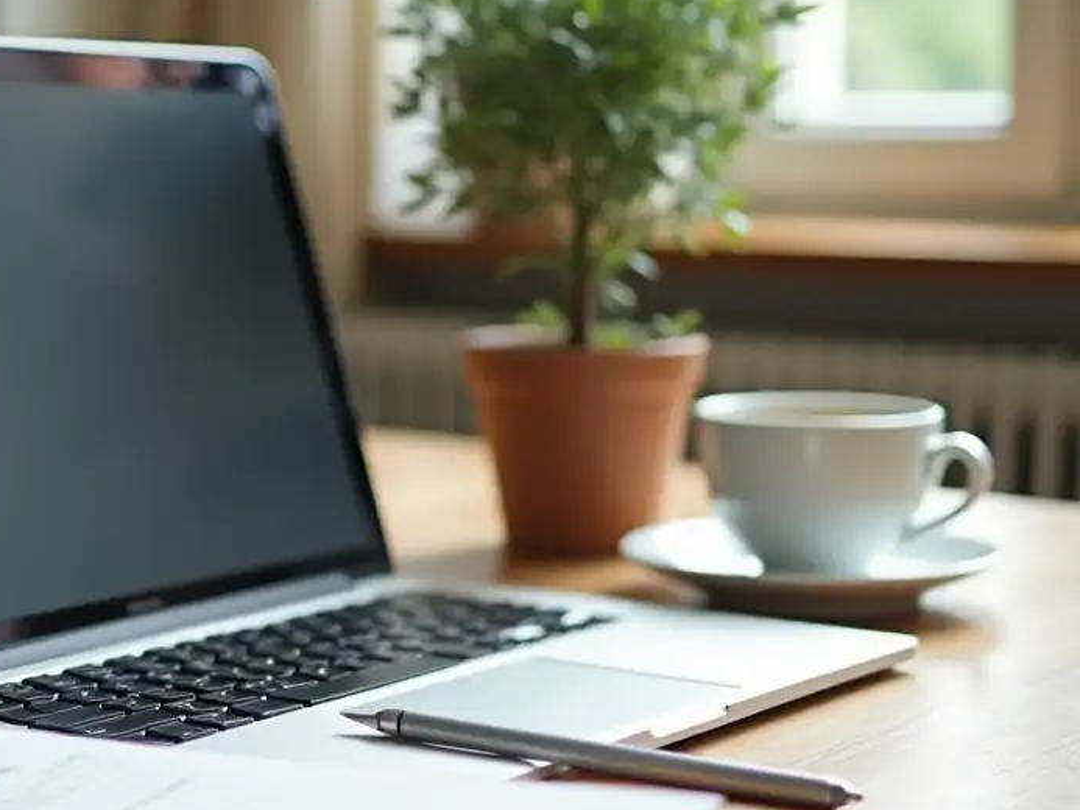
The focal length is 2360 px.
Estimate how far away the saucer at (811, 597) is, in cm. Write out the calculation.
Opposite edges: (619, 545), (987, 566)
Physical span ~ 17.1 cm
Span in pixels = sqrt((987 - 619)**2 + (566 - 545)**2) = 369 px
Distance from the camera = focal length * physical span / span in pixels = 2360 * 17.1 / 369 = 109.4 cm
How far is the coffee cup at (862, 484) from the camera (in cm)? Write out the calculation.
Opposite edges: (704, 474), (993, 474)
Physical span ~ 13.6 cm
Span in pixels = 993 - 704 = 289 px
Distance from the camera = focal length * physical span / span in pixels = 2360 * 13.6 / 289 = 111.1 cm
